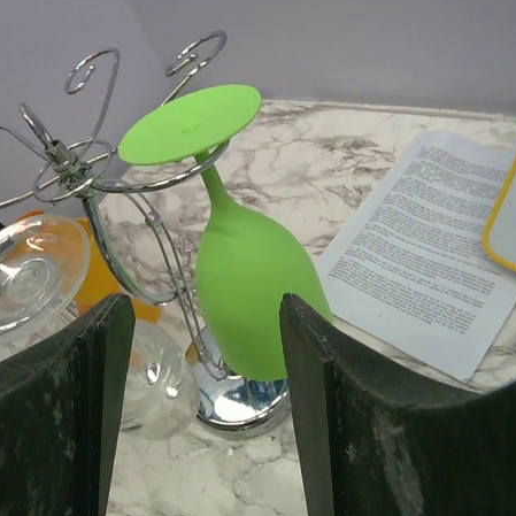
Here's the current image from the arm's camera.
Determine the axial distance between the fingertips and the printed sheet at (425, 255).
0.238m

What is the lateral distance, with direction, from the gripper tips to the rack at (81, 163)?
0.083m left

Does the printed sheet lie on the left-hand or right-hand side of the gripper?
right

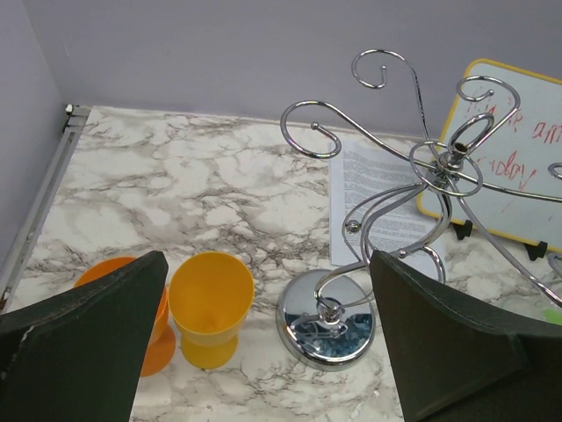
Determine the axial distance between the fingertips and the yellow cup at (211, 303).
0.097m

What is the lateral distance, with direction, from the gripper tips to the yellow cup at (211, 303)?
0.078m left

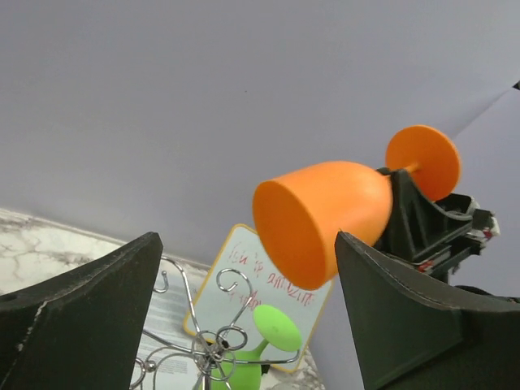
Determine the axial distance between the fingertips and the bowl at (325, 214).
0.042m

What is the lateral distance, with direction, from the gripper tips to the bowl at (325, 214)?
0.047m right

